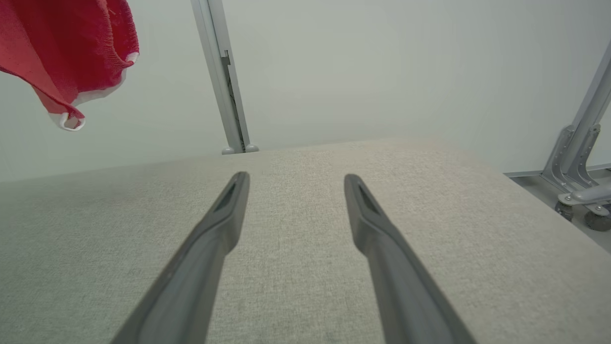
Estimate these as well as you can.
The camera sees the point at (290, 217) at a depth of 25.5cm.
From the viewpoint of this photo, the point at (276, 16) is 52.9cm away.
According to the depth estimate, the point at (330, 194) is 28.5cm from the camera.
